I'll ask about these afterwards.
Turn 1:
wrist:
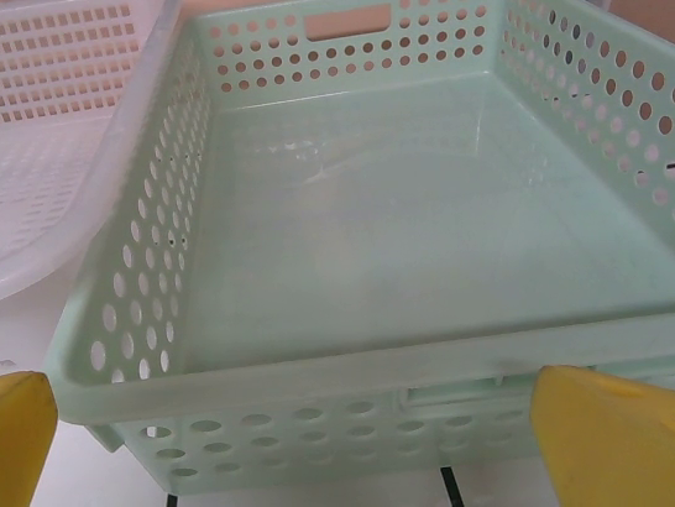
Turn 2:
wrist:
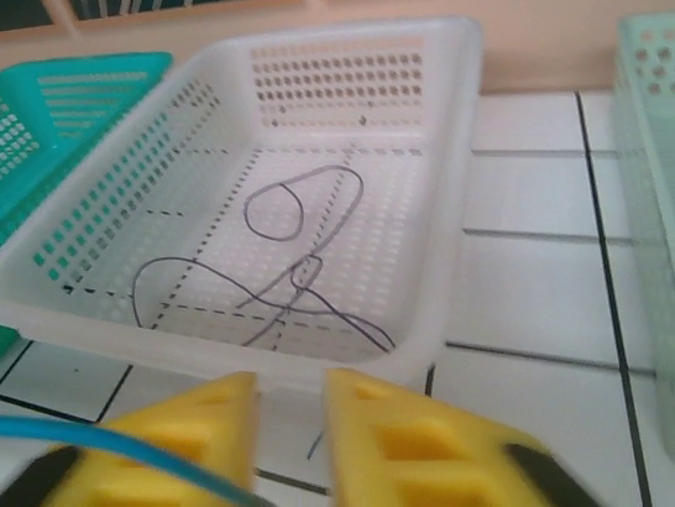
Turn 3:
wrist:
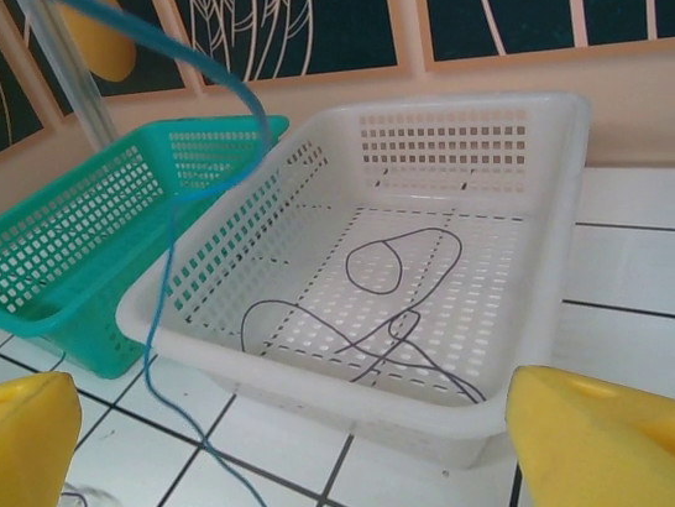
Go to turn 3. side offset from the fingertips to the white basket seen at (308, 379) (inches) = right by 0.4
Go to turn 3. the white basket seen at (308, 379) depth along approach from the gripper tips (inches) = 4.3
